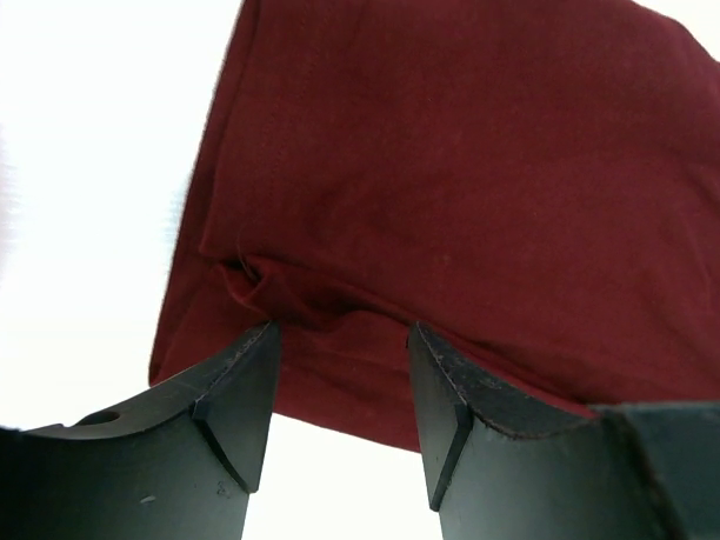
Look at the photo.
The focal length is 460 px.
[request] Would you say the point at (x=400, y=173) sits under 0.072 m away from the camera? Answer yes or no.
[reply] no
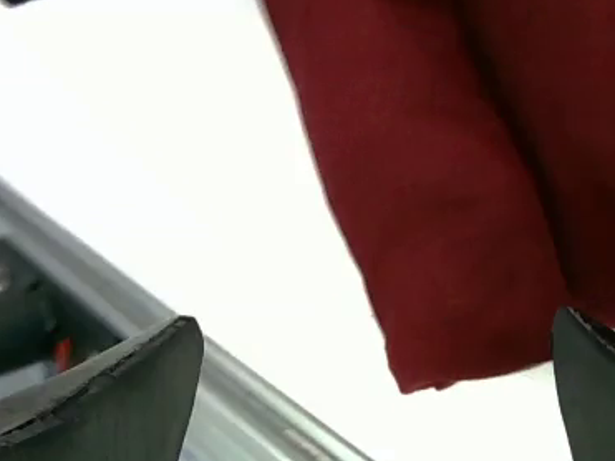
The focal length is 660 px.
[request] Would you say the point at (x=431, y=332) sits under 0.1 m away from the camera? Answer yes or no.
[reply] no
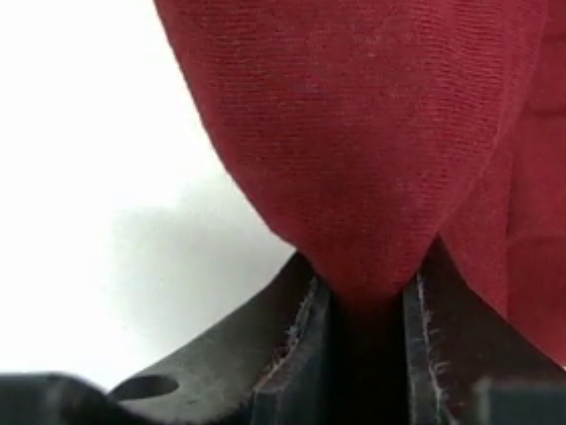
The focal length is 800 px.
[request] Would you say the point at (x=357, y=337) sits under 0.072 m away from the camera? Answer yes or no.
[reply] no
